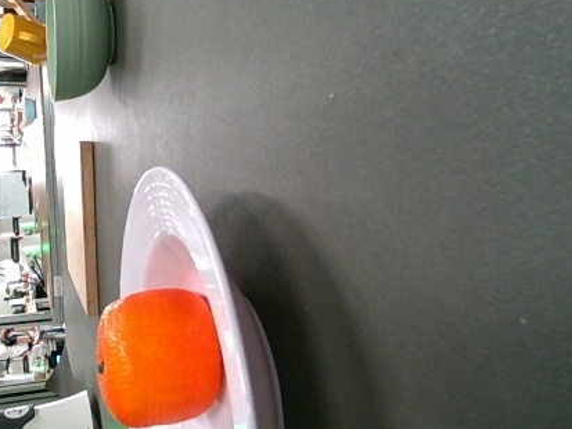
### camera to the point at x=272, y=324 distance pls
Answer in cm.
21.8

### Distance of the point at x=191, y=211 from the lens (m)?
0.190

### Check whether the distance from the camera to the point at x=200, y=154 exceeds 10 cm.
Yes

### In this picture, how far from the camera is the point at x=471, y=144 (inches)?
4.9

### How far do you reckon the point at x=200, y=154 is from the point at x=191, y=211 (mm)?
110

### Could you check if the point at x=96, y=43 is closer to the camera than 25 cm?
No

